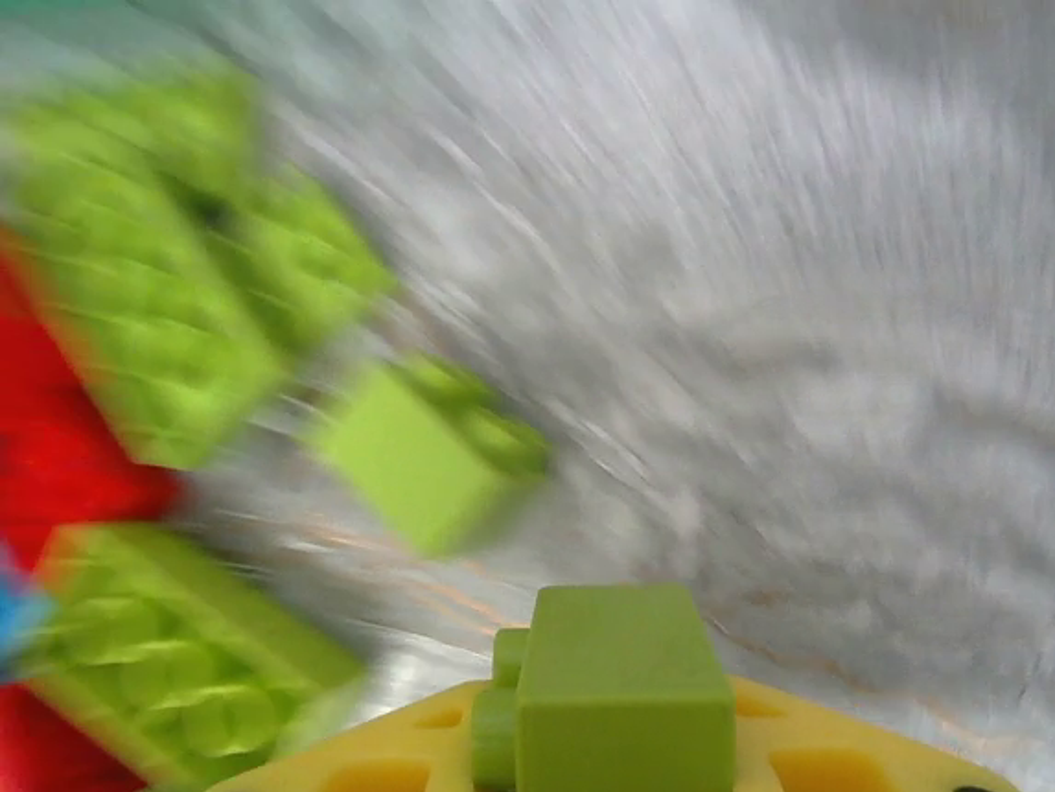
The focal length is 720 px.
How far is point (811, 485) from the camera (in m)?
0.134
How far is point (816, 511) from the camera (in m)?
0.134
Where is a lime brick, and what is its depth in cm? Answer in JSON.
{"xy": [612, 735], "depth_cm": 6.2}
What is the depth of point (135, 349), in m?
0.149
